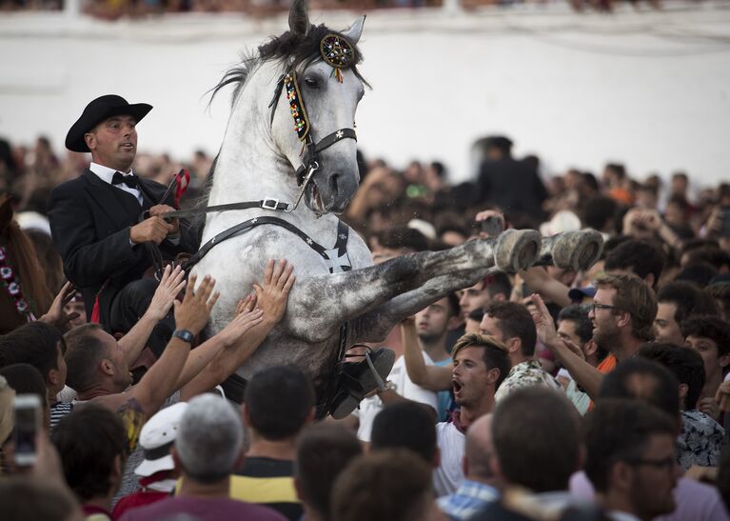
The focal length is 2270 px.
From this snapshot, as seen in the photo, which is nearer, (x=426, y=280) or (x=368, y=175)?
(x=426, y=280)

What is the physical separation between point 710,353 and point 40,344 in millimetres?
4538

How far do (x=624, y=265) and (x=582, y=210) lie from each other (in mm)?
7095

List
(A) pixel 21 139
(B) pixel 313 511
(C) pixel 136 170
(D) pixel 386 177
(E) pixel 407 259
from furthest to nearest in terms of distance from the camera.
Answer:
(A) pixel 21 139 → (C) pixel 136 170 → (D) pixel 386 177 → (E) pixel 407 259 → (B) pixel 313 511

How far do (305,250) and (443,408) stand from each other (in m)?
3.81

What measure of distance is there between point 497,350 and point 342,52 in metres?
1.95

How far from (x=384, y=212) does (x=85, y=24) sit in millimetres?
30664

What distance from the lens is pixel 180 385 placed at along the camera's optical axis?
11.6 meters

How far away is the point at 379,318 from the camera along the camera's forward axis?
13.3 meters

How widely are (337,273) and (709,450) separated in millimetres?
2470

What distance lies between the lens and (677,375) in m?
11.6

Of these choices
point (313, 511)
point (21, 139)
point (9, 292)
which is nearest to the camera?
point (313, 511)

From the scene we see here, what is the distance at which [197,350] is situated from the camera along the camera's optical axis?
462 inches

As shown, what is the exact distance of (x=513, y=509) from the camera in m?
7.25

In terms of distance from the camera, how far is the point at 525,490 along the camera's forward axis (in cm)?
750

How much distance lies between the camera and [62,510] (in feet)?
22.2

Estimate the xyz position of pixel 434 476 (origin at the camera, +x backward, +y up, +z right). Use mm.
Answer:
(-10906, -1040, 334)

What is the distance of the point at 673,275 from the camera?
20375 millimetres

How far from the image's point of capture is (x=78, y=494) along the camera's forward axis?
29.2ft

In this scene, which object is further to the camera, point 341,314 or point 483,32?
point 483,32

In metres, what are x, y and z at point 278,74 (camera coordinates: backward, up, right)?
(-13.34, 1.09, -0.51)

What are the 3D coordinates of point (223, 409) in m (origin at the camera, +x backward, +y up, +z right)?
(-8.51, -0.56, -0.53)

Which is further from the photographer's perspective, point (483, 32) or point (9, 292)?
point (483, 32)
